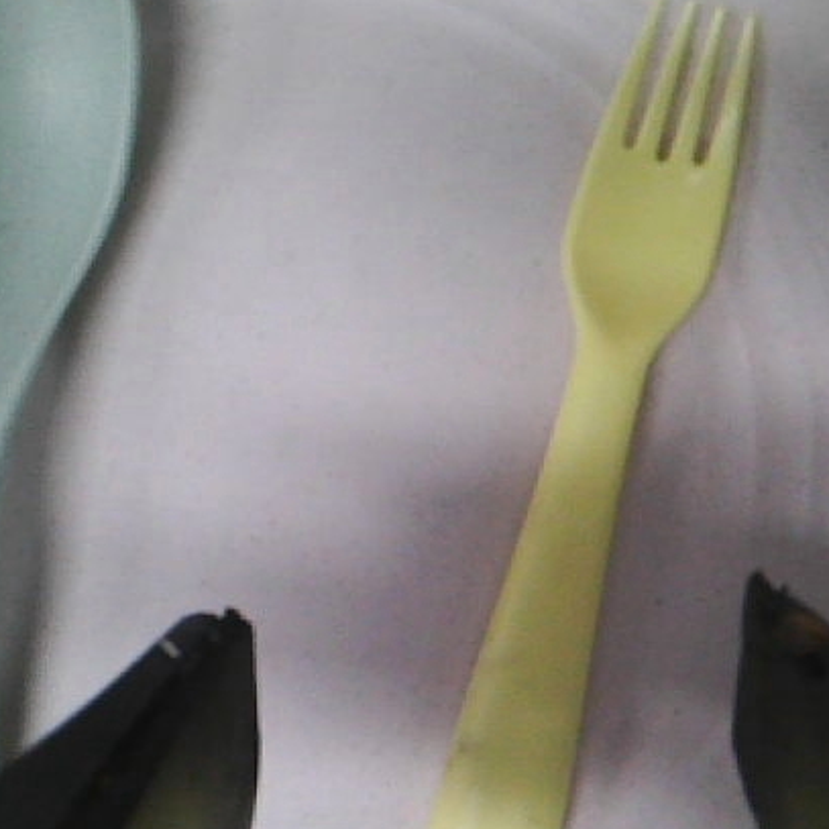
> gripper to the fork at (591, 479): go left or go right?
right
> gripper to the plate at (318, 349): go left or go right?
left
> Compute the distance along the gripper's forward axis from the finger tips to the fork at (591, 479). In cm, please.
5.6 cm
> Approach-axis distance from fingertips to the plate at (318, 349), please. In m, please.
0.072 m
